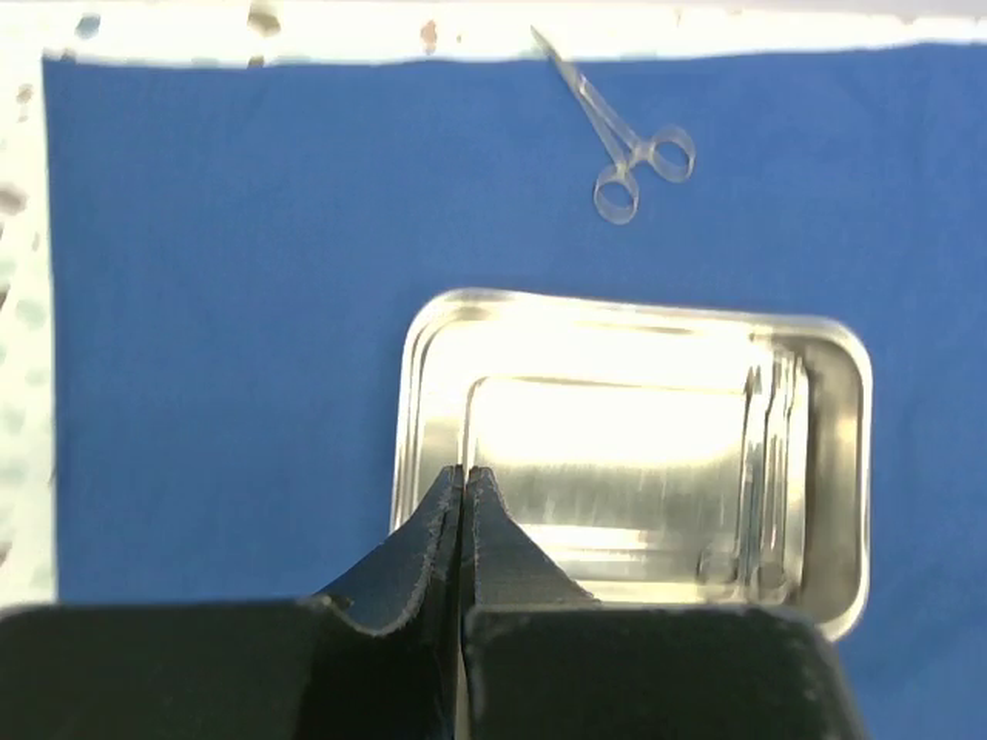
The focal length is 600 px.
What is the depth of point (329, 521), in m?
0.32
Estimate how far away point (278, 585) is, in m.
0.31
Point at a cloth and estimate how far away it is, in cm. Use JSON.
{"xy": [258, 224], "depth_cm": 32.6}
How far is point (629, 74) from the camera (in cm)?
35.5
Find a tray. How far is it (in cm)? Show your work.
Position in the image: (680, 450)
Edge pixels: (398, 441), (866, 482)
Size in pixels = √((866 − 398)² + (482 − 441)²) = 470 px
Real size ≈ 24.8 cm
Depth = focal length × real size ÷ size in pixels = 600 × 24.8 ÷ 470 = 31.7 cm
